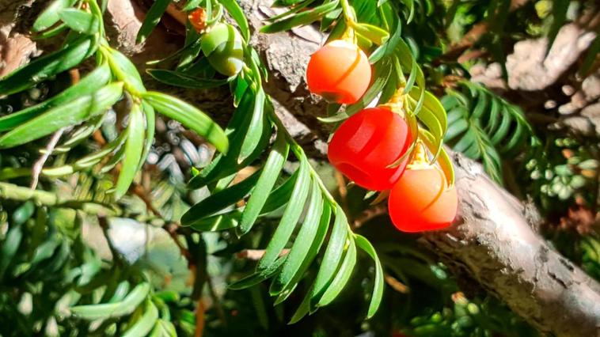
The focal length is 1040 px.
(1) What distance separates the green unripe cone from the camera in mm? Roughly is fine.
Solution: 139 millimetres
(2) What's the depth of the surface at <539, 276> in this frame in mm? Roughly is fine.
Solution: 206 millimetres
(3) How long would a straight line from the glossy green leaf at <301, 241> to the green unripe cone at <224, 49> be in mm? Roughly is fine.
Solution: 28 millimetres
